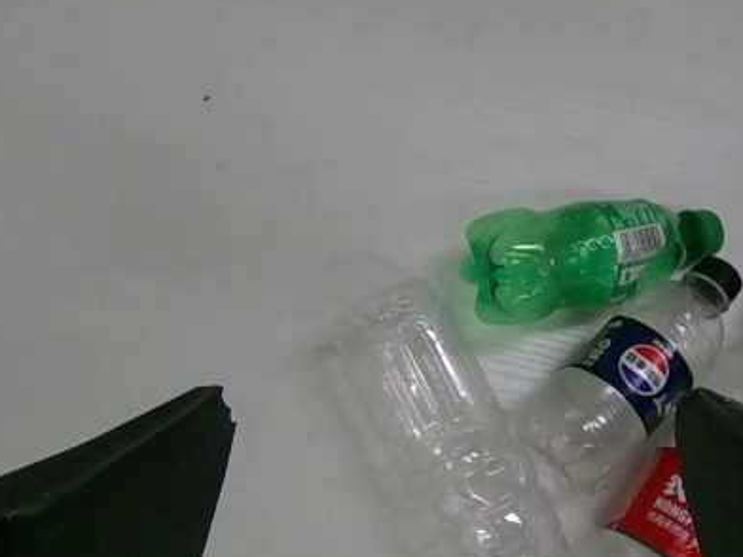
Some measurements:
The forward distance from the fingertips along the tool axis to the bottle near <463, 476> is 4 inches.
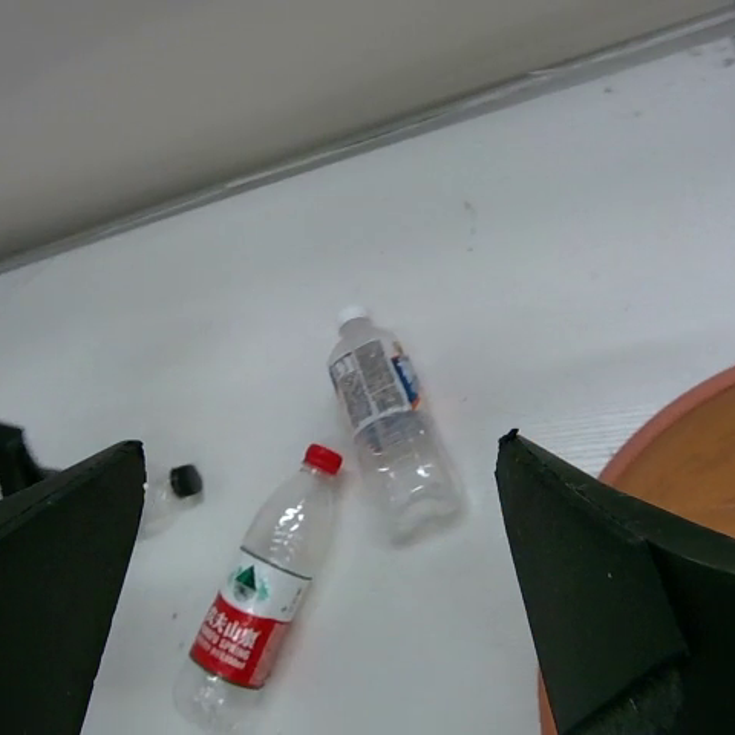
The forward distance from the fingertips along the tool axis to the red-and-white label is 3 inches.
